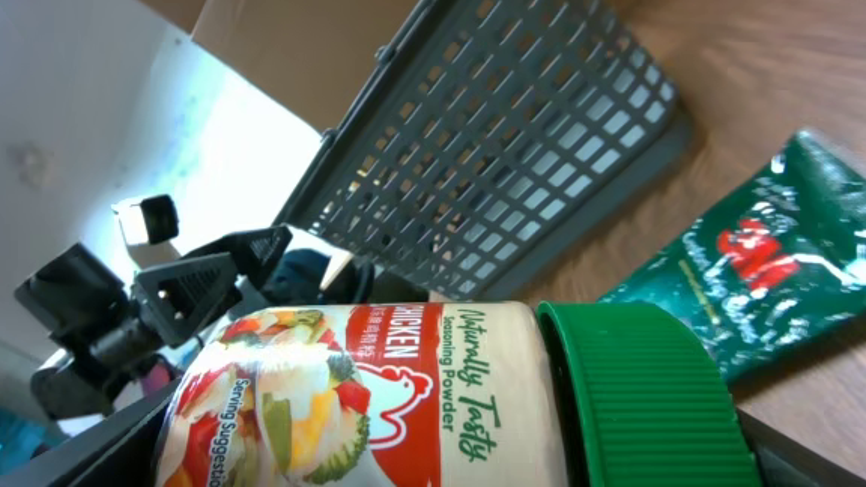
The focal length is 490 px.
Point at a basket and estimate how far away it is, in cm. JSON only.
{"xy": [514, 124], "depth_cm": 44.5}
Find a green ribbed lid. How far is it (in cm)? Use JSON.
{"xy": [651, 417], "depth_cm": 7.1}
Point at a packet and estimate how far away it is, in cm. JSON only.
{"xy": [802, 248], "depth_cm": 28.4}
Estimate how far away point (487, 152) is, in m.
0.464
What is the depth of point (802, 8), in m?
0.430
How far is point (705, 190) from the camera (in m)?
0.401
